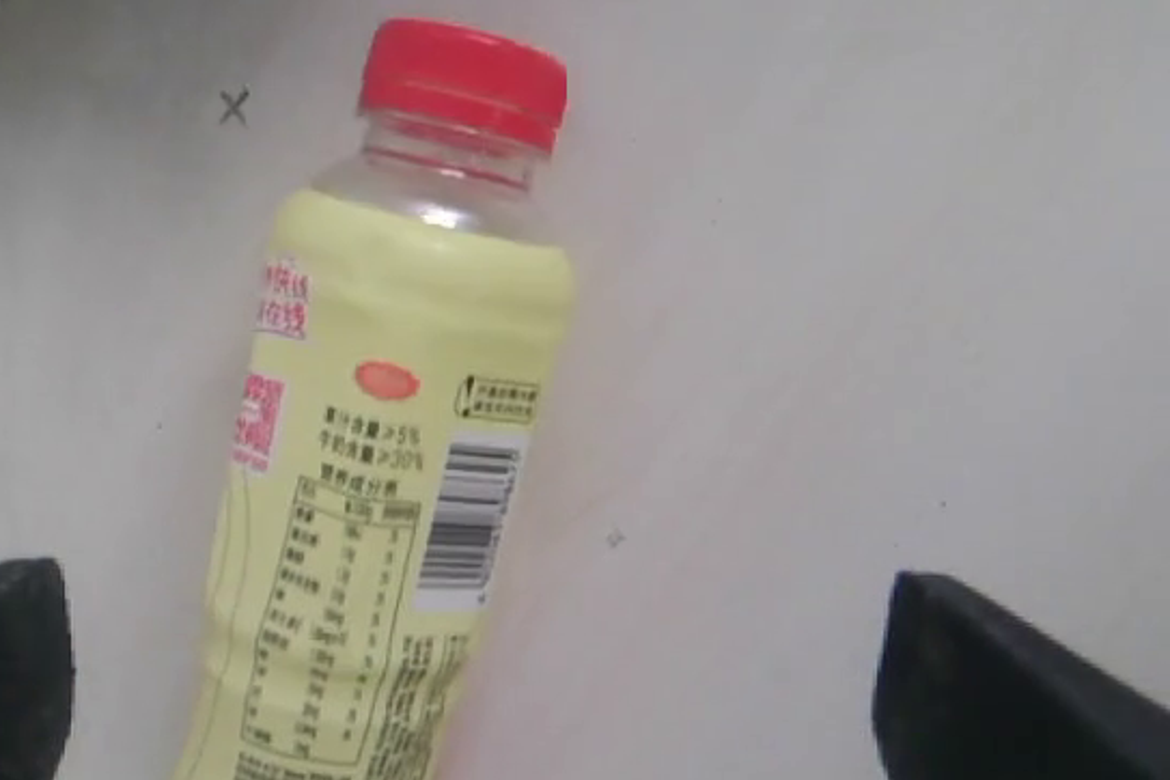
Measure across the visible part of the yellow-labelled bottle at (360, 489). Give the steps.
True size ≈ 5.3 cm
Edges: (234, 462), (505, 522)
Size in the image = √((505 − 234)² + (522 − 462)²) = 278 px
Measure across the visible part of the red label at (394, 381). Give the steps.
True size ≈ 1.1 cm
Edges: (356, 381), (419, 381)
Size in the image = 419 − 356 = 63 px
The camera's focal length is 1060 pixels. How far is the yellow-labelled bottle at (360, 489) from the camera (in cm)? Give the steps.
Distance from the camera = focal length × true size / size in the image = 1060 × 5.3 / 278 = 20.2 cm
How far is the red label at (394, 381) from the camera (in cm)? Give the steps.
Distance from the camera = focal length × true size / size in the image = 1060 × 1.1 / 63 = 18.5 cm
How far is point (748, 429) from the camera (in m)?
0.244
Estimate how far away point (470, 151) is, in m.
0.199
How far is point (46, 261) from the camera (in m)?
0.260
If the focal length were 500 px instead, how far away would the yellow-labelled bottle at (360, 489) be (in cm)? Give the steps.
Distance from the camera = focal length × true size / size in the image = 500 × 5.3 / 278 = 9.5 cm
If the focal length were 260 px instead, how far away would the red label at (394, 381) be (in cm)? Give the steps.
Distance from the camera = focal length × true size / size in the image = 260 × 1.1 / 63 = 4.5 cm
